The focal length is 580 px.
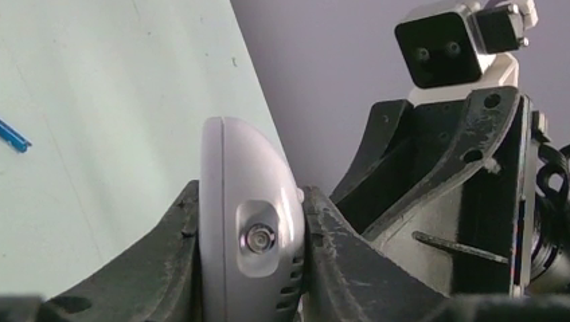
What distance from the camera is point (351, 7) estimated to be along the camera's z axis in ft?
2.861

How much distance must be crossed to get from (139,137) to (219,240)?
52.0cm

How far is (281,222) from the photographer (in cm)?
10.7

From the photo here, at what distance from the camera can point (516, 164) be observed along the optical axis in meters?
0.250

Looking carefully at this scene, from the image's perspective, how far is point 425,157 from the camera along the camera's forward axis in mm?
286

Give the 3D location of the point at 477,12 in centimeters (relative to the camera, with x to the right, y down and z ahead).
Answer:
(9.8, -7.6, 29.3)

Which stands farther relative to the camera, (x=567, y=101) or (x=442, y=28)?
(x=567, y=101)

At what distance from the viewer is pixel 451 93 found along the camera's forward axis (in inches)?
12.04

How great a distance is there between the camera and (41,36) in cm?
51.8

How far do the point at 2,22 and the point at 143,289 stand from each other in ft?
1.573

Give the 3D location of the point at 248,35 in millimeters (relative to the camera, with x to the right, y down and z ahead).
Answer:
(-62, -209, 946)

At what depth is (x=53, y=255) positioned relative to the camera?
46.8 cm

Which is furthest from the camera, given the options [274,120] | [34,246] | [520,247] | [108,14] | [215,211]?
[274,120]

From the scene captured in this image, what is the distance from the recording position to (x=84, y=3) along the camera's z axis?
582 millimetres

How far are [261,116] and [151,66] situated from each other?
244 millimetres

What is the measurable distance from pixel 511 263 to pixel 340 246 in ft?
0.532

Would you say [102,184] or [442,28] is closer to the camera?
[442,28]

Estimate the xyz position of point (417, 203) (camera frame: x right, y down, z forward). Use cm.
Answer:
(5.0, 1.6, 22.4)

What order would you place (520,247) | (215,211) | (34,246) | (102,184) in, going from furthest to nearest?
(102,184), (34,246), (520,247), (215,211)

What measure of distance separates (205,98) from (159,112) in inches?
4.13

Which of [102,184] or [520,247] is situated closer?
[520,247]

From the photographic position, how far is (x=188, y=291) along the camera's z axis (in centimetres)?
9.0

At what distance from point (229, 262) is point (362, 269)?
0.026 metres
